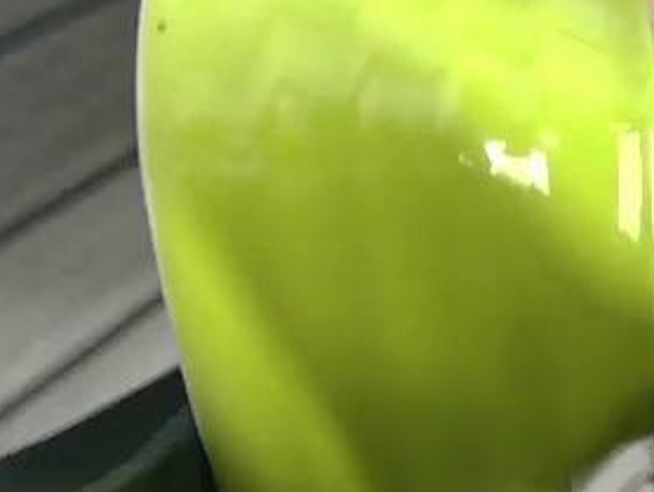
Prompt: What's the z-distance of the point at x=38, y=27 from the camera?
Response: 16.7 cm.

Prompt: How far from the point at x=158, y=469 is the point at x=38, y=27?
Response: 11.1 cm.

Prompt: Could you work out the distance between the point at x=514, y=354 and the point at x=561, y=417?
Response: 1.0 cm.

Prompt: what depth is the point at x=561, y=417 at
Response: 9.8 cm.

